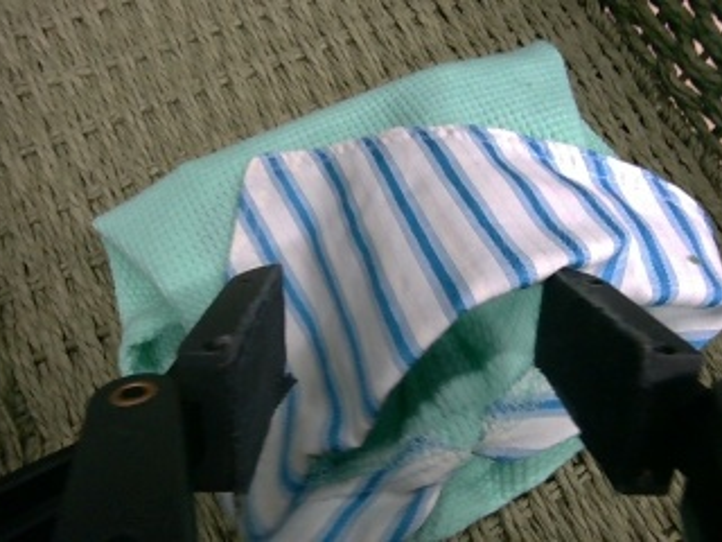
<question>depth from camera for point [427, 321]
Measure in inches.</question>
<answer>4 inches</answer>
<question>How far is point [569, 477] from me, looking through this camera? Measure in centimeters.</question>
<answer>15 centimeters</answer>
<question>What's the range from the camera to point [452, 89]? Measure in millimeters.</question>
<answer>150 millimeters</answer>
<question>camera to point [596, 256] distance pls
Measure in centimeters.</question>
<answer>10 centimeters</answer>
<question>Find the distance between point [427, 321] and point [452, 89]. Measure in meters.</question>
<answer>0.09 meters</answer>
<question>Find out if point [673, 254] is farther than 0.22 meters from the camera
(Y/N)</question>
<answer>N</answer>
